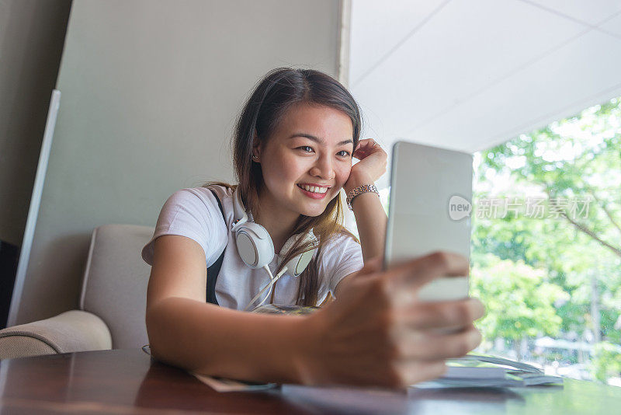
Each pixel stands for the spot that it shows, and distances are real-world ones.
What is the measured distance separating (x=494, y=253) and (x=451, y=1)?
1770mm

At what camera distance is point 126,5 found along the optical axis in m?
1.64

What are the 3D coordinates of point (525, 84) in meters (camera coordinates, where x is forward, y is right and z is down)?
(3.01, 1.45, -0.83)

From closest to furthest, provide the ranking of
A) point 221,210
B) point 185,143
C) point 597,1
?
point 221,210
point 185,143
point 597,1

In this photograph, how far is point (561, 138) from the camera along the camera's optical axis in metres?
3.04

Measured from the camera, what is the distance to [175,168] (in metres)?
1.63

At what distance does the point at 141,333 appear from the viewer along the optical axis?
1.36 m

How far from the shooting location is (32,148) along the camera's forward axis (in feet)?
5.05

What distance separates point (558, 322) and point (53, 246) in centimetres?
306

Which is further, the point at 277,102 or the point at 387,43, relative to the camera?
the point at 387,43

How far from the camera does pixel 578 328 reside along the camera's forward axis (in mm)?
2932

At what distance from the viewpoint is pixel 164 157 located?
1.62 metres

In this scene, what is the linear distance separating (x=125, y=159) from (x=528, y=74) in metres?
2.56

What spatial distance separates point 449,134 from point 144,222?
286 centimetres

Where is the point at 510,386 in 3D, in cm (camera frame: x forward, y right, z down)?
(60, 27, 24)

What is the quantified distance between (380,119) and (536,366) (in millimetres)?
3152

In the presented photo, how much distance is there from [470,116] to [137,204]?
8.99 ft

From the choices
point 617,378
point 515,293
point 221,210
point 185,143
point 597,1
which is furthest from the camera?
point 515,293

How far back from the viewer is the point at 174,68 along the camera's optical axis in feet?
5.51

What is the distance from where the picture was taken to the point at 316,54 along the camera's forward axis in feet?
6.28

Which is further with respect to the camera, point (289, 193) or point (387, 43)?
point (387, 43)

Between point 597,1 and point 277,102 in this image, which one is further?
point 597,1

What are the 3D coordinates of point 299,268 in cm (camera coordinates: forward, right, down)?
(99, -2, 13)
